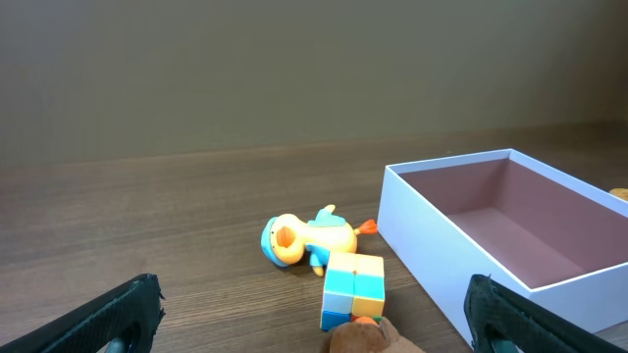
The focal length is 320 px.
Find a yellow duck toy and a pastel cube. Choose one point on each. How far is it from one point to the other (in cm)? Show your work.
Yellow duck toy: at (324, 235), depth ≈ 32.6 cm
Pastel cube: at (330, 319), depth ≈ 26.7 cm
Offset in the image plane ≈ 6.0 cm
Depth offset = 32.6 - 26.7 = 5.9 cm
Distance = √(offset in the image plane² + depth offset²) = √(6.0² + 5.9²) = 8.4 cm
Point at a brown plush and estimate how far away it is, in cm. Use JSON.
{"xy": [356, 337], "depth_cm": 20.7}
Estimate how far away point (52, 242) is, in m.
0.369
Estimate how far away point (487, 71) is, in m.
0.675
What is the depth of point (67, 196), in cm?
45.5
